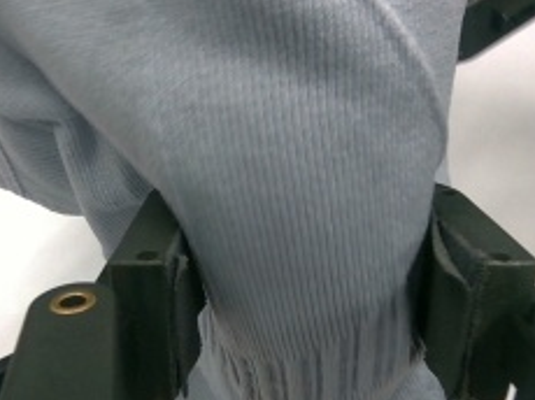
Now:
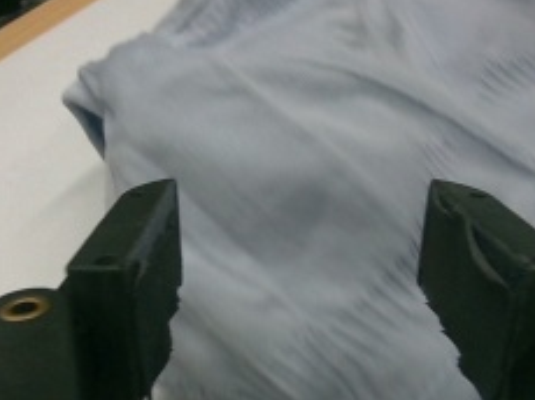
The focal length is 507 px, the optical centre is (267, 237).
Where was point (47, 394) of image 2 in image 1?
on the gripper
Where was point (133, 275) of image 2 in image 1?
on the gripper
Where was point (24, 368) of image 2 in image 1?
on the gripper
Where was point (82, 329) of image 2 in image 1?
on the gripper
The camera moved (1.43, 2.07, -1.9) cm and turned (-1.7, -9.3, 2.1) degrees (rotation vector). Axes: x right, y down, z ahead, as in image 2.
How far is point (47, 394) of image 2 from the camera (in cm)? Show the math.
Match in image 1: it moves with the camera, so can't triangulate
Depth by eye ~ 5.8 cm
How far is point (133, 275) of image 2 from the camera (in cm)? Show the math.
Match in image 1: it moves with the camera, so can't triangulate
Depth by eye ~ 7.7 cm
